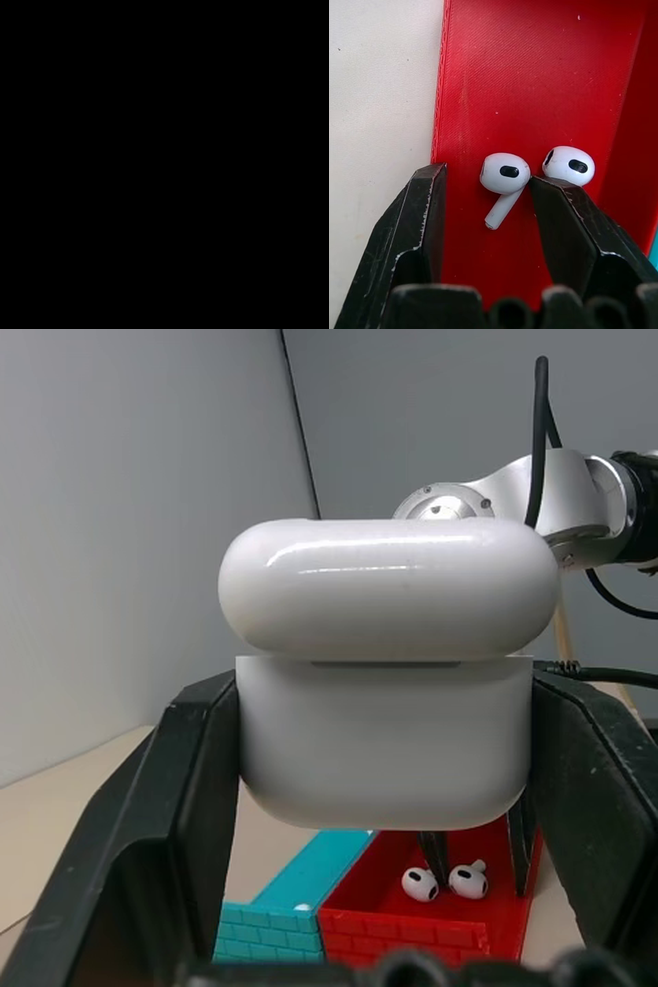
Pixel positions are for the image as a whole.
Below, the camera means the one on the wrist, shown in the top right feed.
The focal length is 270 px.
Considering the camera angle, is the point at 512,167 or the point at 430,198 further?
the point at 512,167

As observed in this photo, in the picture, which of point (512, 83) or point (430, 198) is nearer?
point (430, 198)

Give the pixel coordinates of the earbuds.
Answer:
(525, 173)

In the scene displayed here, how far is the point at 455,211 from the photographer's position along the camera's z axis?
0.351 feet

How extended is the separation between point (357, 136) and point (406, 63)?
33mm

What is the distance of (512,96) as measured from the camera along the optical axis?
102mm

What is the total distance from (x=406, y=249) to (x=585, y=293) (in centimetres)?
4.3

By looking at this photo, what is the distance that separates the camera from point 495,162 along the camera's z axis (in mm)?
97

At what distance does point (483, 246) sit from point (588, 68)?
0.260 ft

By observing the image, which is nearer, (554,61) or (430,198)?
(430,198)

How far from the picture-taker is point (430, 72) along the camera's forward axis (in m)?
0.098

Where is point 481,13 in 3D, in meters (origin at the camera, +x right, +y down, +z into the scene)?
(-0.004, -0.053, 0.093)

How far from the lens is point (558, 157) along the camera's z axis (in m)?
0.101

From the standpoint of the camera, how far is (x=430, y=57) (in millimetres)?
96

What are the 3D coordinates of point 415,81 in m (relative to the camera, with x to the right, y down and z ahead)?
(-0.029, -0.031, 0.098)

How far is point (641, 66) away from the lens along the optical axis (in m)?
0.102

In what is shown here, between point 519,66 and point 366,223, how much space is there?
8.6cm

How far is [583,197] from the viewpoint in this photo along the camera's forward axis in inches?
3.23
